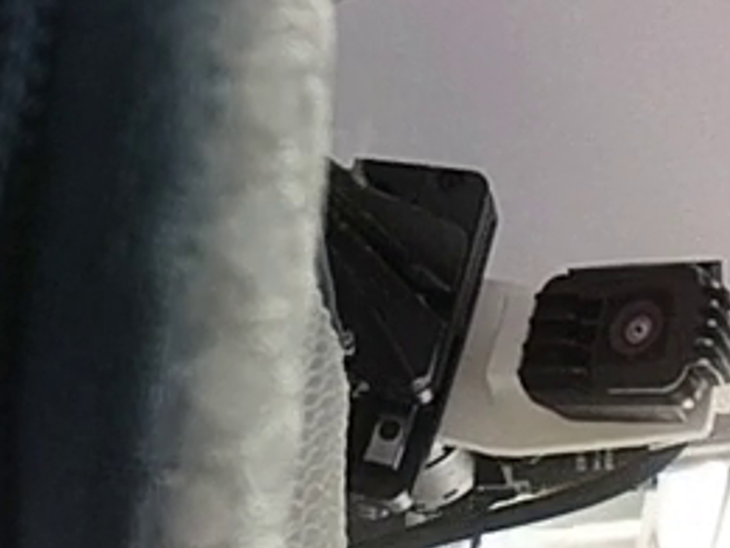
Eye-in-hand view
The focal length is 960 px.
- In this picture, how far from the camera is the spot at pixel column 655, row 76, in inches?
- Approximately 27.9 in.
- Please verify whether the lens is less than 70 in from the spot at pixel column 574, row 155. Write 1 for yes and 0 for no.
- 1
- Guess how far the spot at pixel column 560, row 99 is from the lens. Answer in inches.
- Approximately 28.2 in.
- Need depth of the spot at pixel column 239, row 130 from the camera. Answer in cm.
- Approximately 6.4 cm.
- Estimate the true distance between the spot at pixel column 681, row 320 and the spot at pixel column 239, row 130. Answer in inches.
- Approximately 7.4 in.
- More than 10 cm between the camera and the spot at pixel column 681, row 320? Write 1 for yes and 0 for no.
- 1
